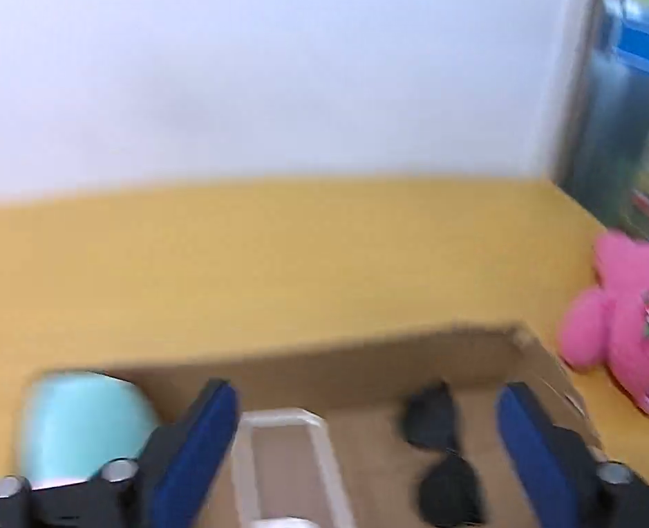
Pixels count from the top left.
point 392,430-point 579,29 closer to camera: point 392,430
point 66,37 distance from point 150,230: 0.346 m
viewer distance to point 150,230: 0.589 m
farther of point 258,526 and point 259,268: point 259,268
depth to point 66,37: 0.505 m
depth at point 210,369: 0.307 m
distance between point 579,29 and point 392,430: 0.793 m
